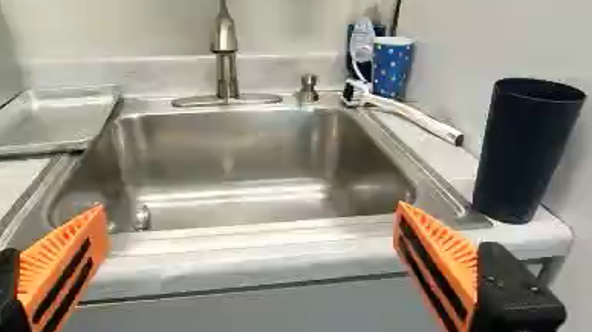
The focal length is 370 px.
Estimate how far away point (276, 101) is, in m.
0.87
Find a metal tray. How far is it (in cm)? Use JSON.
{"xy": [48, 120], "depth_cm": 76.1}
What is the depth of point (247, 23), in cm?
91.1
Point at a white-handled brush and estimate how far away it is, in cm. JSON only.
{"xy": [358, 94], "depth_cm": 81.1}
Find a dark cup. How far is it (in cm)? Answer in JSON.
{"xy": [534, 112], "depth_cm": 39.4}
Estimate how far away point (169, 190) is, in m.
0.86
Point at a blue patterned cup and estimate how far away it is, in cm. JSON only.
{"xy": [392, 51], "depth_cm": 78.5}
